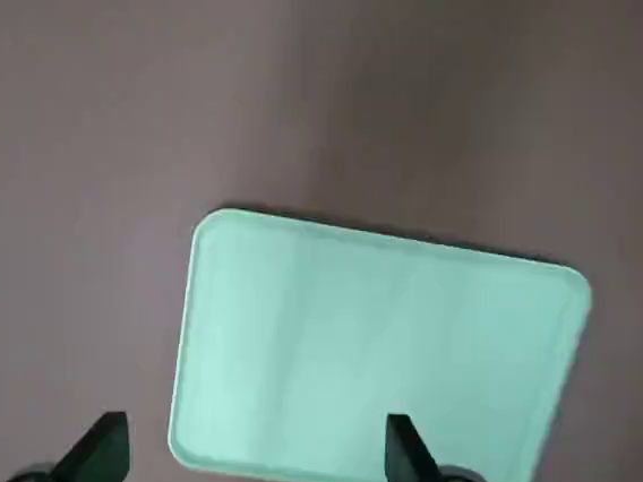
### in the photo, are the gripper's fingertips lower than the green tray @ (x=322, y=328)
yes

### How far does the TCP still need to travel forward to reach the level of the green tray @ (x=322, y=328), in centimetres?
26.8 cm

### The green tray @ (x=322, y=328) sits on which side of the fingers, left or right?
right

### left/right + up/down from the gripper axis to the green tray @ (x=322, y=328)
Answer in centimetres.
right: 4.2 cm, down: 3.3 cm

